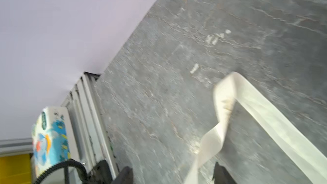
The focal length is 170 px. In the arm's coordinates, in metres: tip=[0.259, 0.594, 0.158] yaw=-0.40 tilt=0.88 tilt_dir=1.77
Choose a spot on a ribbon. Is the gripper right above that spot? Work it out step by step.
Ribbon: pixel (266, 117)
Going straight down, the gripper lands at: (234, 145)
Offset right in the image ≈ 0.040 m
Offset up in the image ≈ 0.031 m
Image right, in the arm's axes = (cos(yaw), sin(yaw)) = (cos(-0.40), sin(-0.40)) = (0.921, -0.389)
Image up, in the arm's axes = (-sin(yaw), cos(yaw)) = (0.389, 0.921)
Move = offset right × image right + offset up × image up = 0.040 × (0.921, -0.389) + 0.031 × (0.389, 0.921) = (0.049, 0.013) m
Target = tip + move = (0.259, 0.594) + (0.049, 0.013) = (0.308, 0.607) m
Length of the move = √(0.049² + 0.013²) = 0.051 m
Lined up (within 0.02 m)? 0.051 ≥ 0.02, so no
